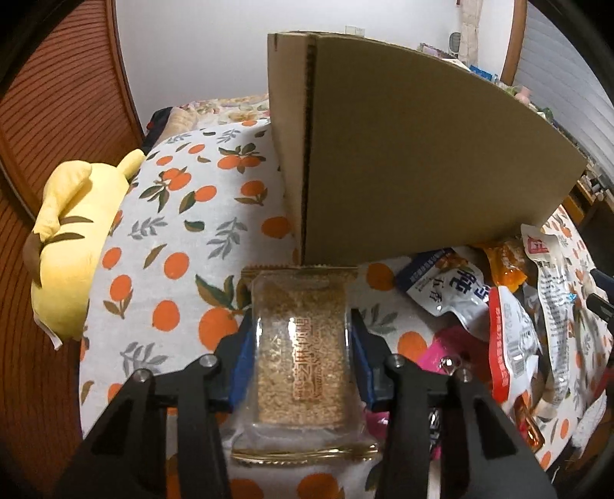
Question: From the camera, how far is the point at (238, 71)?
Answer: Approx. 1.387 m

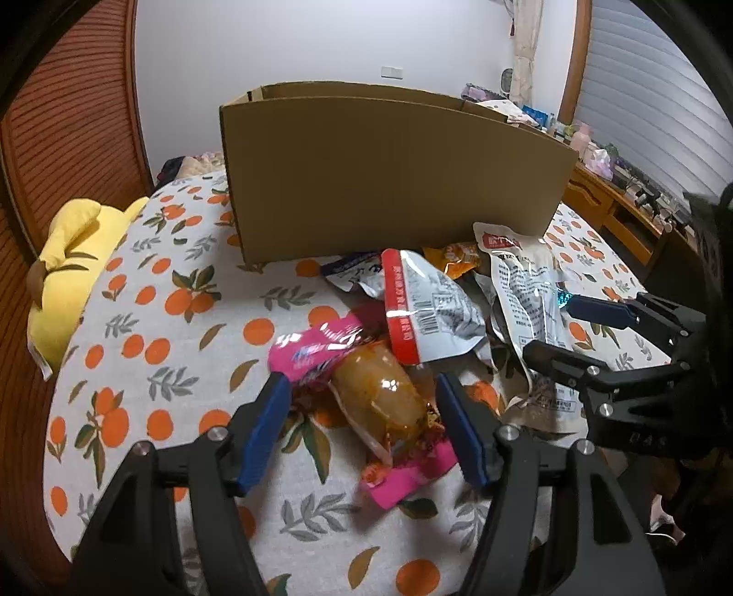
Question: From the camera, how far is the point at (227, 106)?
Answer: Approx. 0.117 m

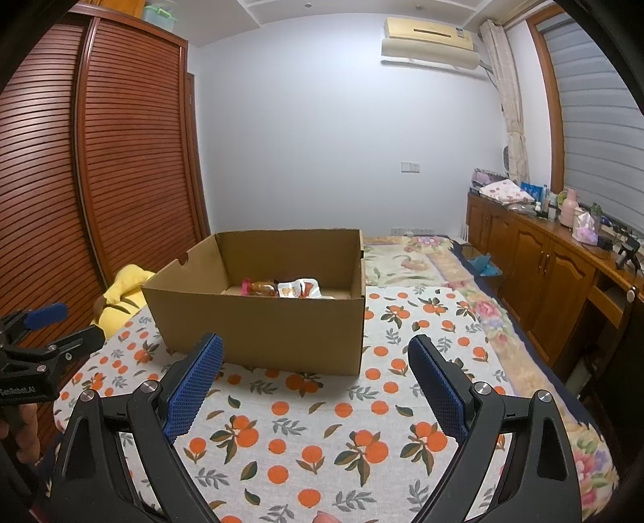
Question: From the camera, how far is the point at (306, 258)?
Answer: Approx. 0.488 m

